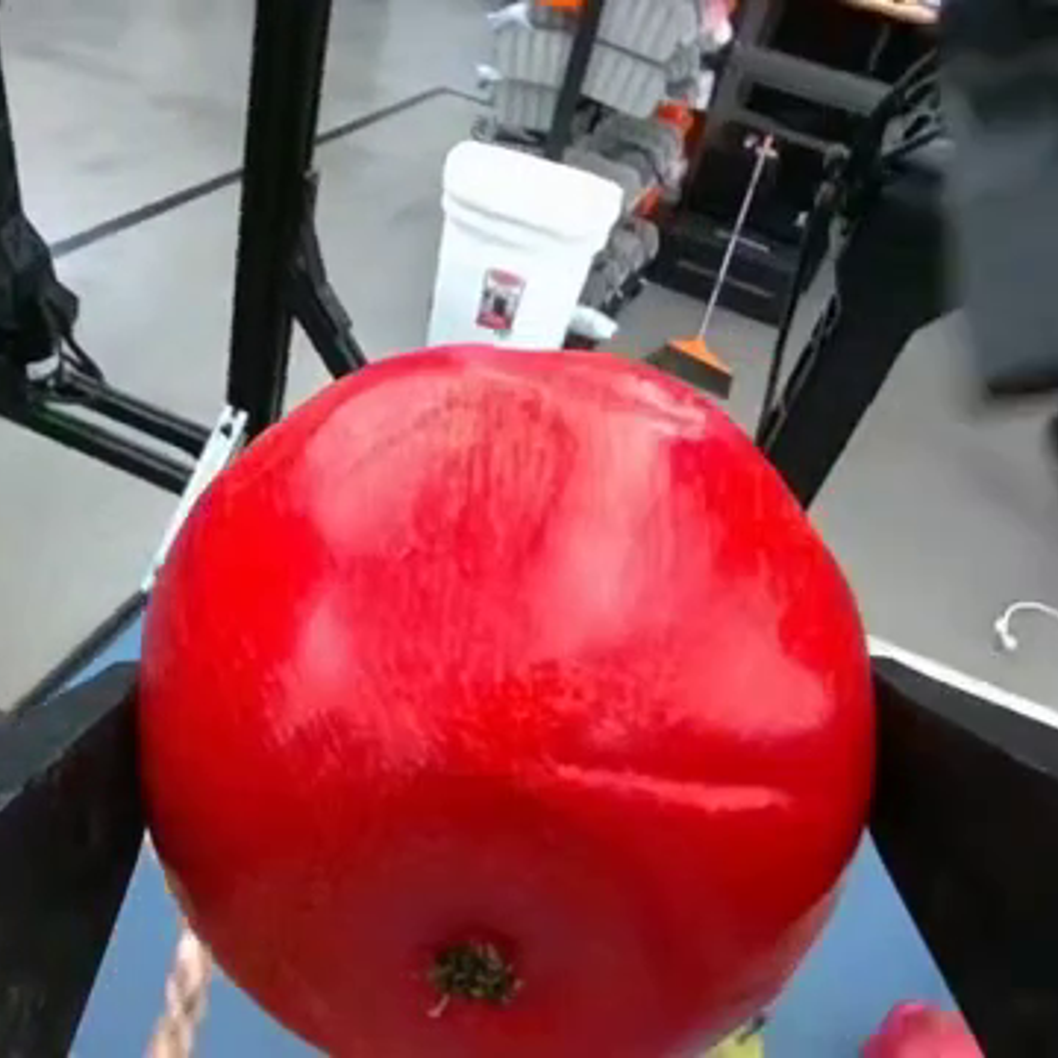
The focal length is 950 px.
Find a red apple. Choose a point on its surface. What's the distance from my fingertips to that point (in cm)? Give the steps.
Where the fingertips would meet: pixel (495, 697), depth: about 10.9 cm
Red apple: pixel (506, 739), depth: about 7.4 cm
Ahead = object depth - fingertip depth = 7.4 - 10.9 = -3.5 cm
Right of the fingertips: about -0.2 cm
Down from the fingertips: about -0.3 cm
Distance = sqrt(ahead^2 + right^2 + down^2) = sqrt((-3.5)^2 + (-0.2)^2 + (-0.3)^2) = 3.5 cm
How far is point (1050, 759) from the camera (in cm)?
7.7
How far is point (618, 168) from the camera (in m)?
2.630
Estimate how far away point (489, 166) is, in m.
2.368
